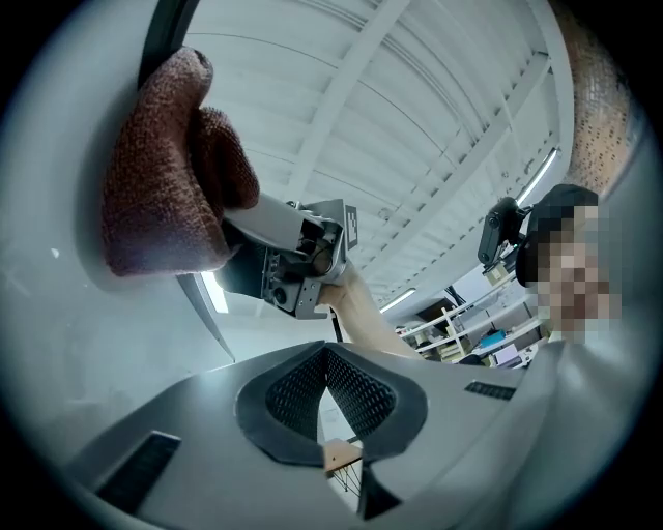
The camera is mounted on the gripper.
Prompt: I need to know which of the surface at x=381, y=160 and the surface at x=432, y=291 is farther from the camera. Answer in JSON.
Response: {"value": "surface at x=432, y=291"}

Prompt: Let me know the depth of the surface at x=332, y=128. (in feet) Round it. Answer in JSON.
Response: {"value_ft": 3}

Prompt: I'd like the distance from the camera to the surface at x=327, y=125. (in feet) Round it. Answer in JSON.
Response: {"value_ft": 3}

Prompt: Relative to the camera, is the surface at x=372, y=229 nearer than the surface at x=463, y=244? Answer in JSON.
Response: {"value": true}

